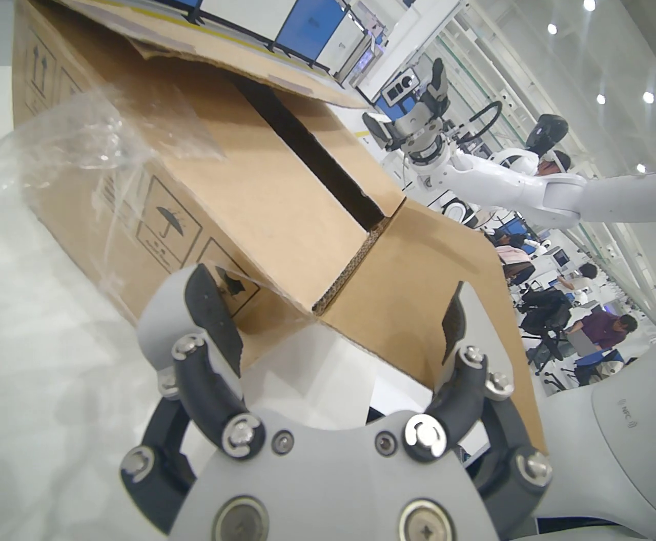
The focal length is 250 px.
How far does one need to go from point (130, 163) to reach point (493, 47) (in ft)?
26.170

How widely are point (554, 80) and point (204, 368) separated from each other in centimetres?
822.4

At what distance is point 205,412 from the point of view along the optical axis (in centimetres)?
6.2

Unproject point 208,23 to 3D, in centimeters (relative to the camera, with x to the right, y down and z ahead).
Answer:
(-127.8, -250.2, 229.0)

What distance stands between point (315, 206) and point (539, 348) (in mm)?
4395

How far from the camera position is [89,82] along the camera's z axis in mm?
100

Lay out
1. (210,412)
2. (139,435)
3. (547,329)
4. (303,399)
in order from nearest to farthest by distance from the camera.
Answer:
(210,412), (139,435), (303,399), (547,329)

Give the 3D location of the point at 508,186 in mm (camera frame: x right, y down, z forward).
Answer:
(338, -163, 464)

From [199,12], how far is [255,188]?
3407 millimetres

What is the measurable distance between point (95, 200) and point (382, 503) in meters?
0.196

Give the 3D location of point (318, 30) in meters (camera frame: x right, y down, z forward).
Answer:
(-0.247, -3.525, 3.413)

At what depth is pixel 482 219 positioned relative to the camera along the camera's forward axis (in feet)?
5.993

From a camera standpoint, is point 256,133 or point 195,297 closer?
point 195,297

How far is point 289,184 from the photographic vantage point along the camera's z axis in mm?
164

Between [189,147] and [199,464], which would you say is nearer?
[189,147]

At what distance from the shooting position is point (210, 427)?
61 millimetres

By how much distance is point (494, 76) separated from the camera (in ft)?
17.677

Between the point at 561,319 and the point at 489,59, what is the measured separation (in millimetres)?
6018

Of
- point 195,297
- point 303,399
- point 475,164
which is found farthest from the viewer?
point 475,164

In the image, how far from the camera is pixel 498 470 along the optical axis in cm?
6.1

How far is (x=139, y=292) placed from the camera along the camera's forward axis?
0.163 meters

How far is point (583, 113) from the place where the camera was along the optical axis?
502.5cm

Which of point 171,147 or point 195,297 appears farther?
point 171,147
